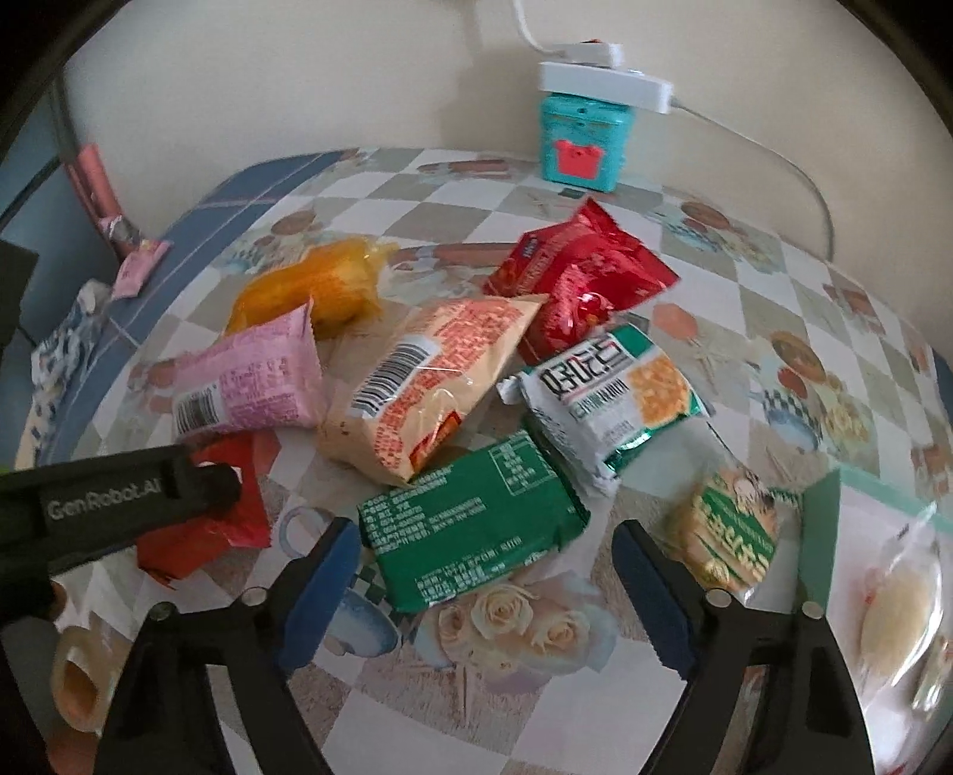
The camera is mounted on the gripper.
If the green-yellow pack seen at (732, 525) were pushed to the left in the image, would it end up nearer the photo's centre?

yes

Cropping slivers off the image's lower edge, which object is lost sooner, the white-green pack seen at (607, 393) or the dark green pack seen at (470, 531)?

the dark green pack

